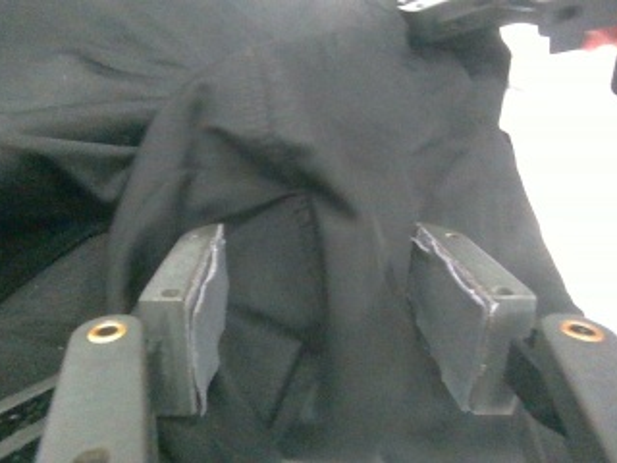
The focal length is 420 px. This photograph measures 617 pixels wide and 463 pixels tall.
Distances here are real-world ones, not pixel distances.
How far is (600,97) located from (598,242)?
159 millimetres

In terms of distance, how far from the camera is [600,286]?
19.2cm

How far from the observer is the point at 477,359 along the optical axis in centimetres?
7.8

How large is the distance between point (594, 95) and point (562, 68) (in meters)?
0.032

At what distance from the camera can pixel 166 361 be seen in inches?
2.80

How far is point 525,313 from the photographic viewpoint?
7.4cm

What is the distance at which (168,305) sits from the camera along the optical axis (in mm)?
69

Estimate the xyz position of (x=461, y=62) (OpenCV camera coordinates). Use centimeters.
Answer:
(9.1, -10.1, 25.6)

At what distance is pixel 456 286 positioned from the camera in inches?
3.32

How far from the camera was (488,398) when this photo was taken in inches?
3.11

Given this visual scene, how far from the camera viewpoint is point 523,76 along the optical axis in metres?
0.295

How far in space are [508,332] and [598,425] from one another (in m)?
0.023

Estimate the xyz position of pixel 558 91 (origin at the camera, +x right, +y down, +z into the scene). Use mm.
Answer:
(170, -95, 297)

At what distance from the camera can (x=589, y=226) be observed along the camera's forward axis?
0.214 meters

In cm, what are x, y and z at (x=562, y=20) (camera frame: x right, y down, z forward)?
(12.0, -10.0, 20.7)
